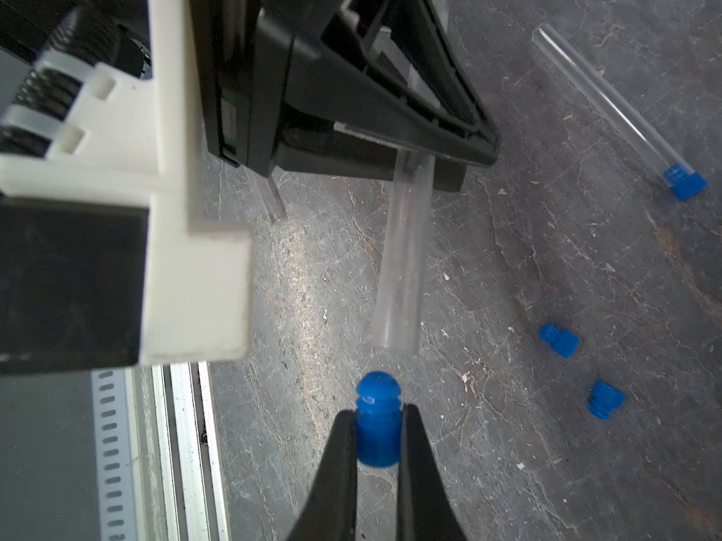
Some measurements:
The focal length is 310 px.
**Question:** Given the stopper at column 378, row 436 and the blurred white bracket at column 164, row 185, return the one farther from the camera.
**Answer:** The stopper.

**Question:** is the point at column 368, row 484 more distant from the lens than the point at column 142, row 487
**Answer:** No.

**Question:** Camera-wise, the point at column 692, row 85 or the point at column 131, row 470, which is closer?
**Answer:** The point at column 692, row 85.

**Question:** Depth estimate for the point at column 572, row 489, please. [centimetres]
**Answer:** 20.8 centimetres.

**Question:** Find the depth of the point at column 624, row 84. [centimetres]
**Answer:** 22.4 centimetres.

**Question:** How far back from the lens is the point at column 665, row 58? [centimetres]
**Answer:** 21.9 centimetres.

